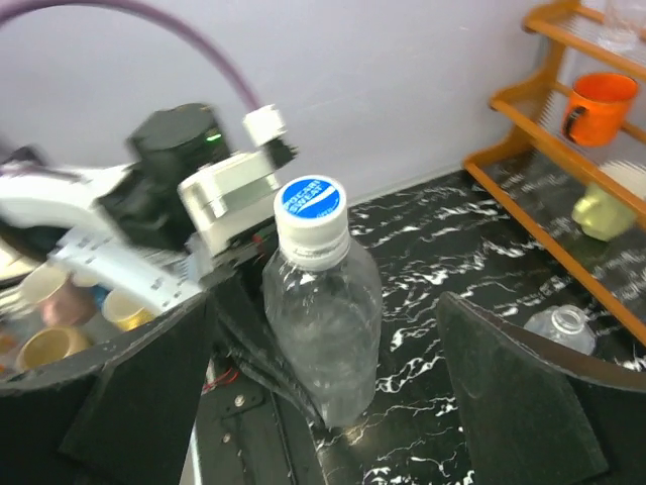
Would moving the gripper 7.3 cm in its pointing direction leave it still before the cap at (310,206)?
No
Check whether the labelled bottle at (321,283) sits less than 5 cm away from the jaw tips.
Yes
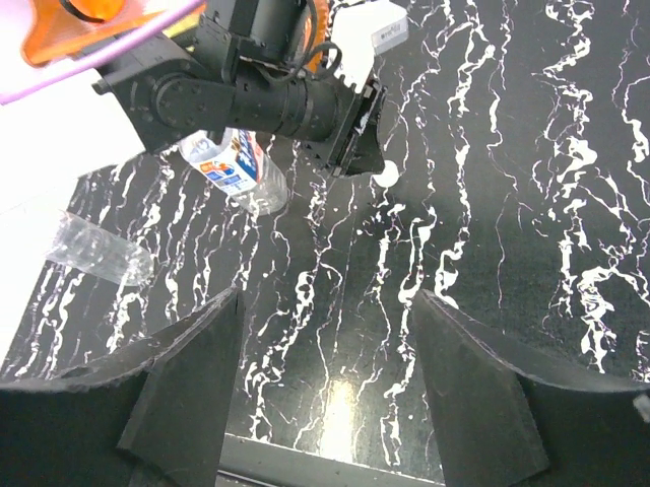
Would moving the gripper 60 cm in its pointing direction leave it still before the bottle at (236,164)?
No
